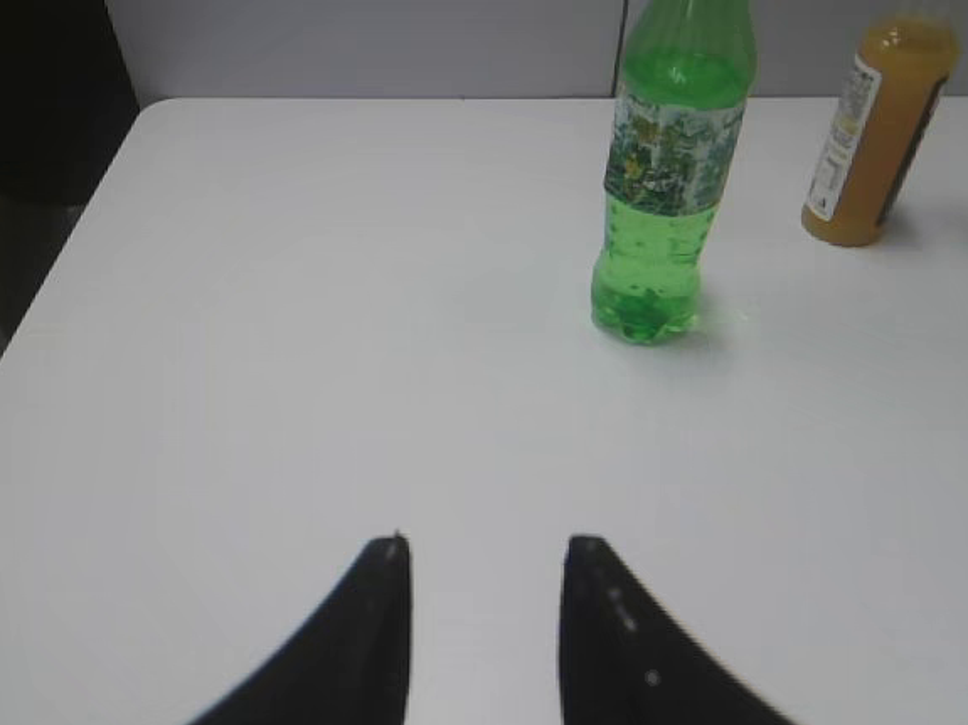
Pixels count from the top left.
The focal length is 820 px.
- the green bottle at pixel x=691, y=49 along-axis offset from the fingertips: 30 centimeters
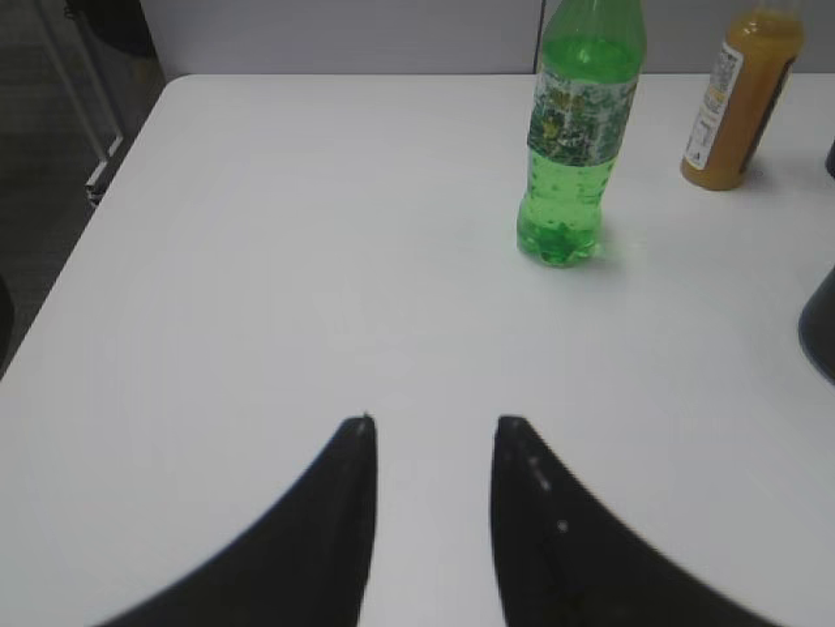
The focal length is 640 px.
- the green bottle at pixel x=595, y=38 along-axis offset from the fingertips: 30 centimeters
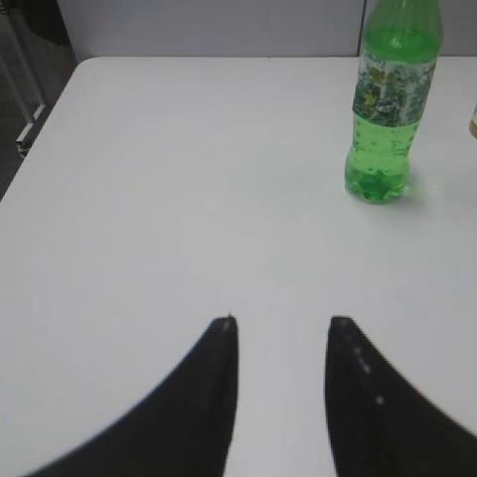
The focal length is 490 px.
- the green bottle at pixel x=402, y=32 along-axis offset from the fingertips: 30 centimeters
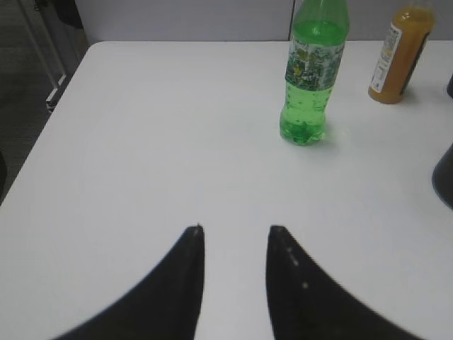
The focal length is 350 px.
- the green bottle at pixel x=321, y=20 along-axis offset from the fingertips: 30 centimeters
